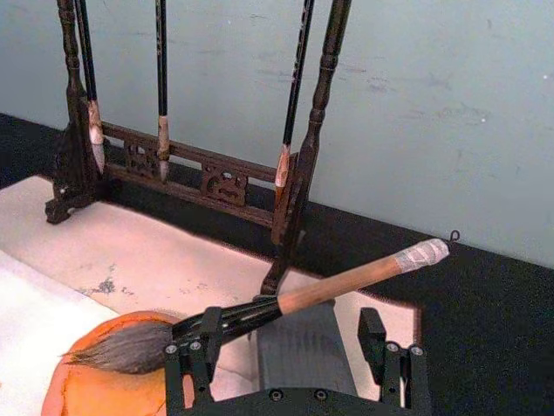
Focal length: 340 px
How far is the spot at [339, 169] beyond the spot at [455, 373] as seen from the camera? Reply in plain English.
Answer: The spot at [339, 169] is more remote from the camera than the spot at [455, 373] by 18.6cm.
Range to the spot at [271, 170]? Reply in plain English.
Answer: From where the picture was taken, the spot at [271, 170] is about 30.3cm away.
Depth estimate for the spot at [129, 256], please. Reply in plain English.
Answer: In this image, the depth of the spot at [129, 256] is roughly 34.7cm.
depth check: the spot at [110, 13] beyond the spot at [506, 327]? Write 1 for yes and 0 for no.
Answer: 1
